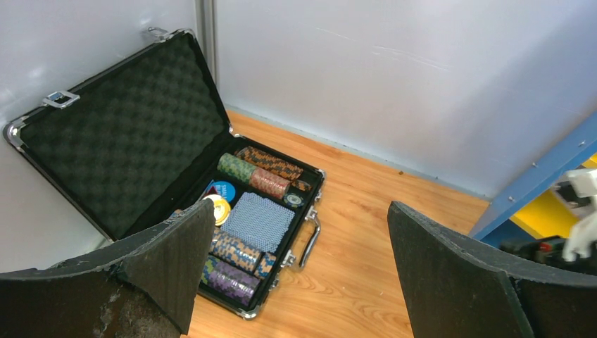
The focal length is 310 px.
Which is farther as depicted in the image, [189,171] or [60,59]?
[189,171]

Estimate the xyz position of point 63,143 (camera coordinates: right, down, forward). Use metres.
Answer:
(-0.282, -0.033, 0.351)

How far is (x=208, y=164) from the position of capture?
0.562 m

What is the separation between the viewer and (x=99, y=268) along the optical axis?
0.067m

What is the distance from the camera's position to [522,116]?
549 mm

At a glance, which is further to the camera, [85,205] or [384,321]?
[384,321]

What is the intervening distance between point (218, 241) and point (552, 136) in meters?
0.621

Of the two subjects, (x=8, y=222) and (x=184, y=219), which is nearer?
(x=184, y=219)

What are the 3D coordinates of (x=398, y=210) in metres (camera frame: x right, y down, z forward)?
(0.043, 0.018, 0.138)

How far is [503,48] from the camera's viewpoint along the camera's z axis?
1.595ft

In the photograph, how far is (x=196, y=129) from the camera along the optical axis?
0.551 m

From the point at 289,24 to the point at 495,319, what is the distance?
59.2cm

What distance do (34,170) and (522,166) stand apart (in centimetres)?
81.6

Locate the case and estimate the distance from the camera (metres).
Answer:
(120,148), 0.421 metres

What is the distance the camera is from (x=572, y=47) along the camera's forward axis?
1.500 ft

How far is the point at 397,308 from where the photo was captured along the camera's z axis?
489 mm

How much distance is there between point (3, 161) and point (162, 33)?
266mm

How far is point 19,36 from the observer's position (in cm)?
30.4
